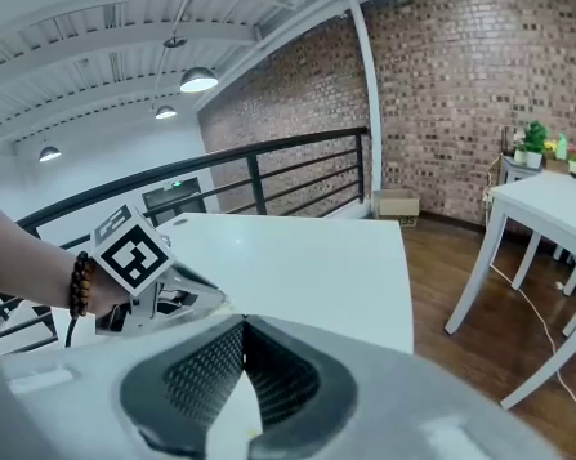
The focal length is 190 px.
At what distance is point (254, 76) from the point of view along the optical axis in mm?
2743

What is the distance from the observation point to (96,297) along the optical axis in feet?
0.50

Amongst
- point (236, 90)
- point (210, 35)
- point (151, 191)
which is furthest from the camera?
point (151, 191)

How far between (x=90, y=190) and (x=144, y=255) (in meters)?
1.04

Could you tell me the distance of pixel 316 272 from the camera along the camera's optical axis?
36.5 cm

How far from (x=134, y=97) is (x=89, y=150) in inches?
65.82

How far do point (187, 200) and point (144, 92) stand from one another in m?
3.63

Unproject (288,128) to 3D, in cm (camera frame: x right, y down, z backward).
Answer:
(4.4, -158.9, -283.8)

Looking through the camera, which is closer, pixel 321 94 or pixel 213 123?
pixel 321 94

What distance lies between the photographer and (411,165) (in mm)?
1911

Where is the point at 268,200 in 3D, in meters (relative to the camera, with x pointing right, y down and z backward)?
(-0.144, -0.226, -1.472)

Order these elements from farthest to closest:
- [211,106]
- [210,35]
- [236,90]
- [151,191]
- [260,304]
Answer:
[151,191] → [211,106] → [236,90] → [210,35] → [260,304]

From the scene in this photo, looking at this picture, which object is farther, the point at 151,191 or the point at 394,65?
the point at 151,191

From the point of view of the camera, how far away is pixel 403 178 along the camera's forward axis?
6.667ft

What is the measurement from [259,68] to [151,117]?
3.09 metres

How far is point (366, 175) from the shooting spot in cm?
233.7

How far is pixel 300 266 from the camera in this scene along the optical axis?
1.270 ft

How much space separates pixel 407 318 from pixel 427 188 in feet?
7.10

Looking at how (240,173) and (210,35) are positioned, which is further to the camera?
(240,173)

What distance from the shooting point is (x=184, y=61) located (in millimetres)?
2485

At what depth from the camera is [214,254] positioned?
46.1 cm

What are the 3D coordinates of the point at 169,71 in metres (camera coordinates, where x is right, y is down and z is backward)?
(-2.213, -3.152, -2.646)

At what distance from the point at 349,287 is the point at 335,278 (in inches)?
1.22
